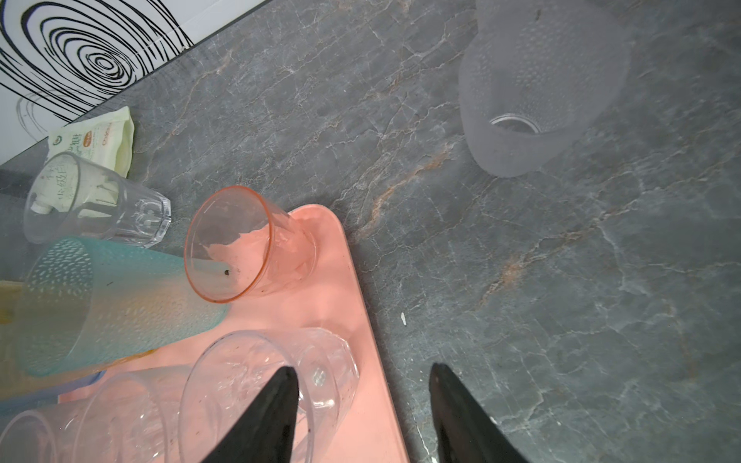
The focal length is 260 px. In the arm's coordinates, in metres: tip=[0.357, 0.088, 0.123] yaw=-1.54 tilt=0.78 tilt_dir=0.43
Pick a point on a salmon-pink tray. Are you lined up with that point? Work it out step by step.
Salmon-pink tray: at (325, 303)
Going straight down, the gripper lands at: (413, 335)
Offset right in the picture ≈ -0.072 m
Offset up in the picture ≈ 0.023 m
Picture right, in the arm's axes = (cos(yaw), sin(yaw)) = (cos(-1.54), sin(-1.54)) = (0.031, -1.000)
Picture up, in the arm's axes = (-sin(yaw), cos(yaw)) = (1.000, 0.031)
Move = offset right * picture right + offset up * picture up = -0.072 * (0.031, -1.000) + 0.023 * (1.000, 0.031) = (0.021, 0.073) m
Target = tip + move = (0.357, 0.088) + (0.021, 0.073) = (0.378, 0.161) m
Distance to move = sqrt(0.021^2 + 0.073^2) = 0.076 m
Lined up (within 0.02 m)? 0.076 >= 0.02, so no
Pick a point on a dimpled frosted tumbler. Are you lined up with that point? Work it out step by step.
Dimpled frosted tumbler: at (557, 41)
Going straight down, the gripper lands at: (413, 335)
Offset right in the picture ≈ 0.098 m
Offset up in the picture ≈ 0.153 m
Picture right, in the arm's axes = (cos(yaw), sin(yaw)) = (cos(-1.54), sin(-1.54)) = (0.031, -1.000)
Picture up, in the arm's axes = (-sin(yaw), cos(yaw)) = (1.000, 0.031)
Move = offset right * picture right + offset up * picture up = 0.098 * (0.031, -1.000) + 0.153 * (1.000, 0.031) = (0.156, -0.093) m
Target = tip + move = (0.357, 0.088) + (0.156, -0.093) = (0.513, -0.005) m
Distance to move = sqrt(0.156^2 + (-0.093)^2) = 0.182 m
Lined up (within 0.02 m)? 0.182 >= 0.02, so no
